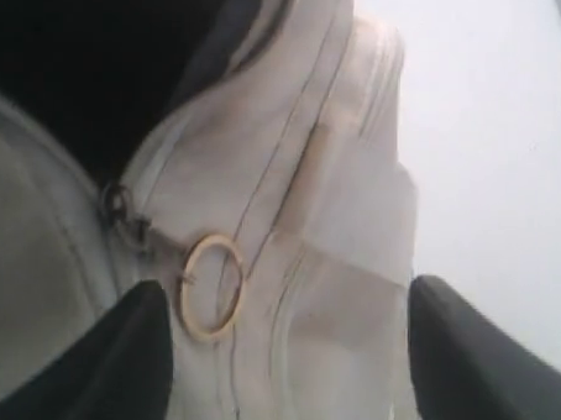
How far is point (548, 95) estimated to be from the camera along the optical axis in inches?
20.31

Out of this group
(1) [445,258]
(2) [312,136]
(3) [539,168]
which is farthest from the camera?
(3) [539,168]

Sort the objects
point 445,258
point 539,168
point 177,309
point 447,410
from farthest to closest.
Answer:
point 539,168 → point 445,258 → point 177,309 → point 447,410

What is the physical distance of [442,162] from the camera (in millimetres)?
432

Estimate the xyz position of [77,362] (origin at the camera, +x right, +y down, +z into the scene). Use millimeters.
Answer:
(-30, 22, 91)

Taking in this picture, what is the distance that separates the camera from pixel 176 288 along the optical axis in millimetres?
184

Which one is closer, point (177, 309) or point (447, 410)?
point (447, 410)

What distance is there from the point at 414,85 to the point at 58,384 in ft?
1.283

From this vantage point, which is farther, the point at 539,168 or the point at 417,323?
the point at 539,168

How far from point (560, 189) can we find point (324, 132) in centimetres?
34.2

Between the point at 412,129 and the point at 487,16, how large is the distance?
15.2 cm

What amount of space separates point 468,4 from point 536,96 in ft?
0.316

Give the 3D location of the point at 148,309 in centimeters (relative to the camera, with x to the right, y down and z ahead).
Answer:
(-2.3, 1.7, 10.7)

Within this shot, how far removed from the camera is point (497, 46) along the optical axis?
0.497 m

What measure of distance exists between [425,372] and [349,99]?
0.448 feet

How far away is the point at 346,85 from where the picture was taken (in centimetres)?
22.9

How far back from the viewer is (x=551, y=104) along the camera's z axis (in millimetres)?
515

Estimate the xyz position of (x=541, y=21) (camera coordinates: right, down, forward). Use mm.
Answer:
(234, -169, 539)

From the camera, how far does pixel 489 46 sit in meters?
0.492

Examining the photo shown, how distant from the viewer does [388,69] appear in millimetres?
236

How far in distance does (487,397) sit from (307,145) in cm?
14.8

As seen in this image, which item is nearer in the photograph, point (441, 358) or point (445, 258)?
point (441, 358)

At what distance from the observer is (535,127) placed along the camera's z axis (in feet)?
1.628
